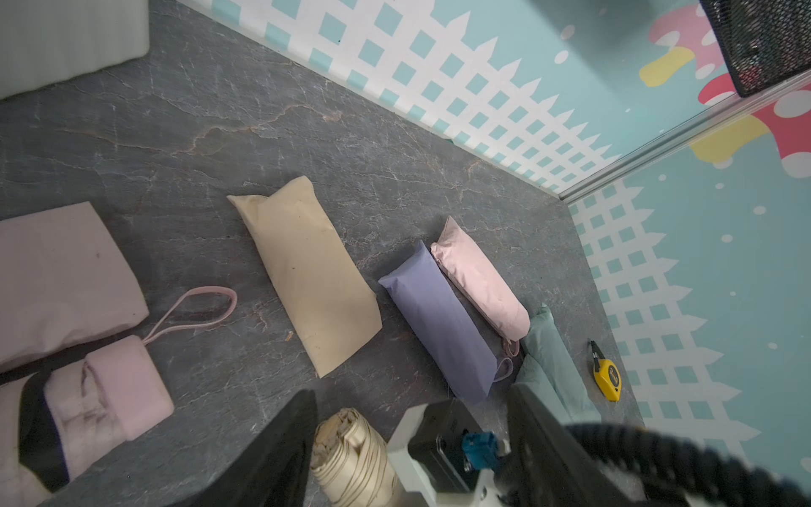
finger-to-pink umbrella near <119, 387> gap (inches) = 7.1
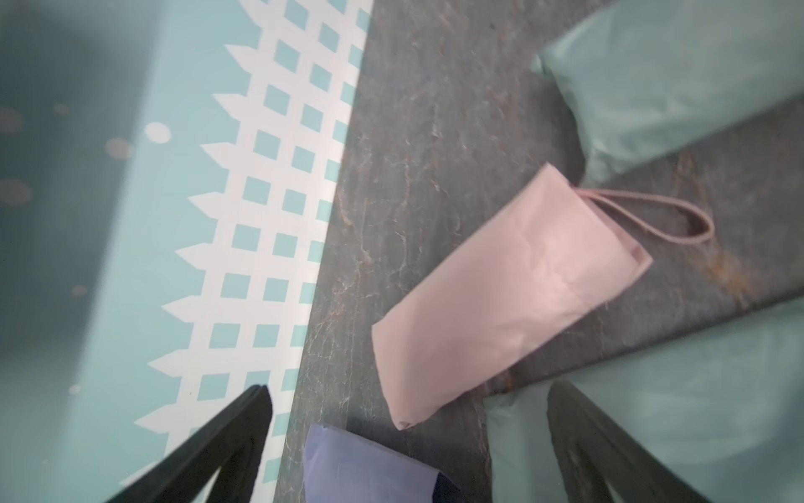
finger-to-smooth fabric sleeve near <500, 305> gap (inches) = 2.7
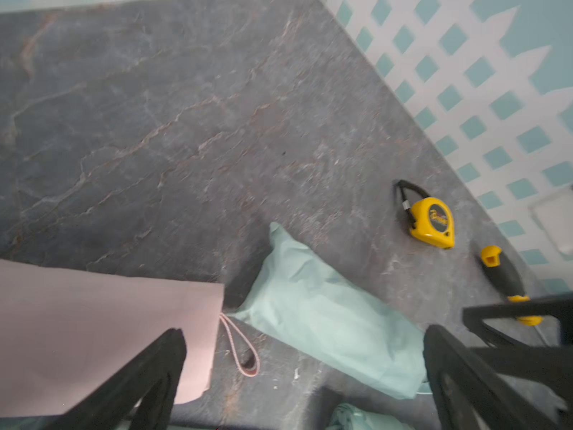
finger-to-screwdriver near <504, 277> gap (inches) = 14.1
